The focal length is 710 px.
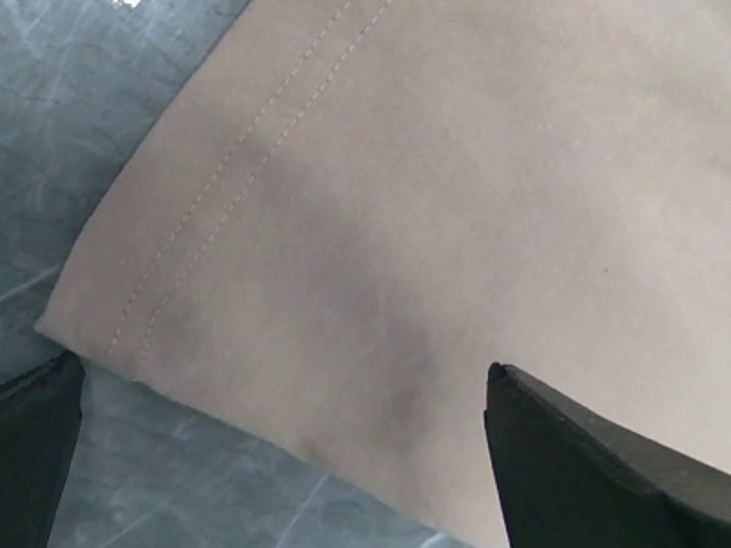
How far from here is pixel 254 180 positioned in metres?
0.152

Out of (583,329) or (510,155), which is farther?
(583,329)

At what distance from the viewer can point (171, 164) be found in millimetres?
143

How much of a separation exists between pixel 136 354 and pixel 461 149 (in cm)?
8.8

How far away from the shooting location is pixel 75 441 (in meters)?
0.141

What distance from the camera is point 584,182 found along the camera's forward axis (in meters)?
0.188

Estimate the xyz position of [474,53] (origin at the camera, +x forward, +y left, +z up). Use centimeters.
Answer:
(16.4, -2.4, 5.0)

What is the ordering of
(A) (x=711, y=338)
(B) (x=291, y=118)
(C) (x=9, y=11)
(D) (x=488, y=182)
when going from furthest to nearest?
(A) (x=711, y=338) > (D) (x=488, y=182) > (B) (x=291, y=118) > (C) (x=9, y=11)

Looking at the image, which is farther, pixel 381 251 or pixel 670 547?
pixel 381 251

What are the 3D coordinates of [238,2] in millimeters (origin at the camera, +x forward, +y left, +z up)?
(140, 25, 54)

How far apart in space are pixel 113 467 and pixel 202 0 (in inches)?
4.06

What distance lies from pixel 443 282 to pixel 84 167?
0.293ft

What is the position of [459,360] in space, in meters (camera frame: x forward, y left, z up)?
(0.190, -0.025, -0.023)

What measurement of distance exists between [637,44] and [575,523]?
5.05 inches

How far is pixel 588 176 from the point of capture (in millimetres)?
188

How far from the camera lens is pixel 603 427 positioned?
10.8 centimetres

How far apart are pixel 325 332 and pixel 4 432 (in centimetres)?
7.9

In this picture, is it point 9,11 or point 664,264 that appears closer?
point 9,11

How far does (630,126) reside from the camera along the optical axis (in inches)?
7.43

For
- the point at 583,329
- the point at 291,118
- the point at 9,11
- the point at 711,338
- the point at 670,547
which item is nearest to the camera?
the point at 670,547

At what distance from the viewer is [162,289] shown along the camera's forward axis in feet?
0.494

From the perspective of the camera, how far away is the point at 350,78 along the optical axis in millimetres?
154

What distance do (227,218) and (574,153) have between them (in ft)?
0.296
